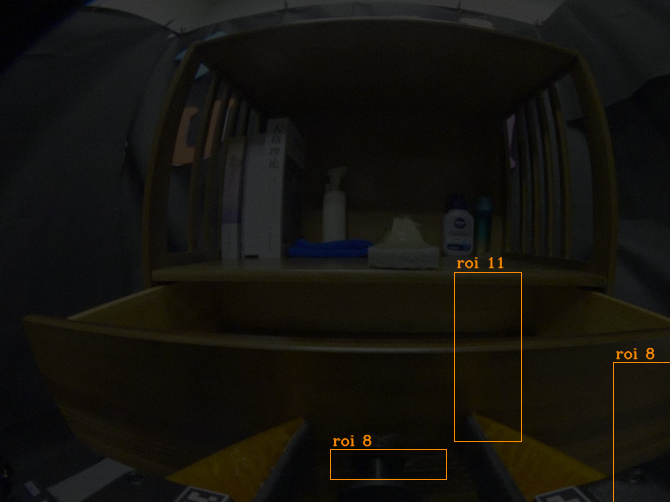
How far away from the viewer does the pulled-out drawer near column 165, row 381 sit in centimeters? 14.0
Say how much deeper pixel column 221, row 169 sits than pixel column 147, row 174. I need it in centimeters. 17.8
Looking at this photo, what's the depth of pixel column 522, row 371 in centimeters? 11.7
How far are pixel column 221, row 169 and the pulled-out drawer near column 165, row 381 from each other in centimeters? 45.1
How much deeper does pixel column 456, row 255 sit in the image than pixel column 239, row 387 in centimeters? 45.0
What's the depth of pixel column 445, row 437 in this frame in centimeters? 12.1
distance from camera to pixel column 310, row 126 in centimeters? 65.3
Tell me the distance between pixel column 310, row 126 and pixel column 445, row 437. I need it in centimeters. 68.7
